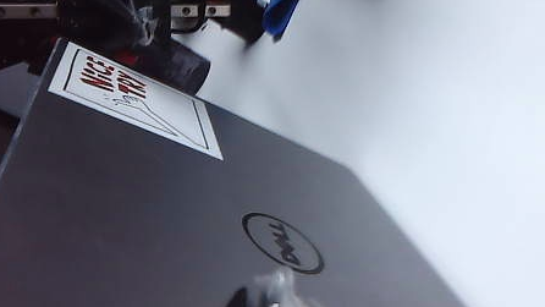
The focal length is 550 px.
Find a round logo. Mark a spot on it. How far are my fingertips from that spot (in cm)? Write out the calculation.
Where the fingertips would meet: pixel (255, 290), depth ≈ 9.6 cm
Round logo: pixel (282, 242), depth ≈ 23.3 cm
Ahead = object depth − fingertip depth = 23.3 − 9.6 = 13.7 cm
Right of the fingertips ≈ -0.1 cm
Down from the fingertips ≈ 3.4 cm
Total distance = √(ahead² + right² + down²) = √(13.7² + (-0.1)² + 3.4²) = 14.1 cm
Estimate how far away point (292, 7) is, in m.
0.72
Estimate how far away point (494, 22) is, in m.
0.39
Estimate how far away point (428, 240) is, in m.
0.34
